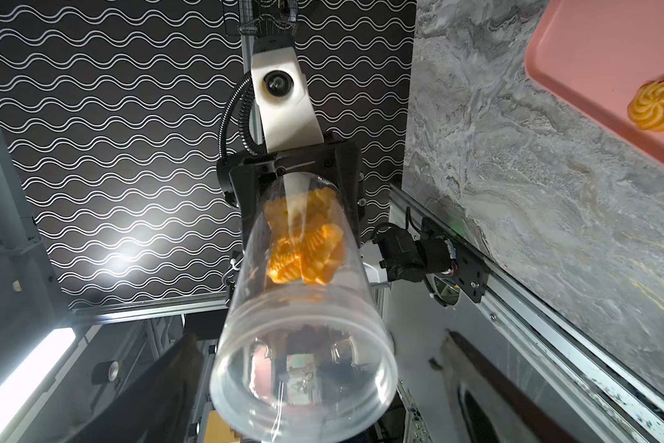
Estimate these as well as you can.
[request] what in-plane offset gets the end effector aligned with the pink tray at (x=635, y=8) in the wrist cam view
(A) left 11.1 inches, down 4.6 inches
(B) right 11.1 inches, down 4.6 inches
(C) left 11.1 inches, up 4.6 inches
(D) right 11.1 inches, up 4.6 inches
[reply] D
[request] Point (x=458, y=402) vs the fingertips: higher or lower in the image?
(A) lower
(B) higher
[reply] A
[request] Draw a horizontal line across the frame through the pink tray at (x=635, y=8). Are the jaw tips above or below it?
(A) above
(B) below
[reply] B
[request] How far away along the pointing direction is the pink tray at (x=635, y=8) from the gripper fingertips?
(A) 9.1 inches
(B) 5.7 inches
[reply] A
